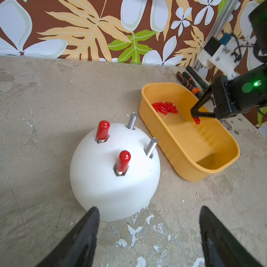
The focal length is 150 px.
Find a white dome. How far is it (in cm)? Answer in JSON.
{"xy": [100, 185], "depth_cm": 14.9}
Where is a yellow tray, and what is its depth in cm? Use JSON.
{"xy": [190, 171], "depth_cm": 27.6}
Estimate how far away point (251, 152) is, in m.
0.457
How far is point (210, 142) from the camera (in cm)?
39.1
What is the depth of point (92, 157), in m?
0.157
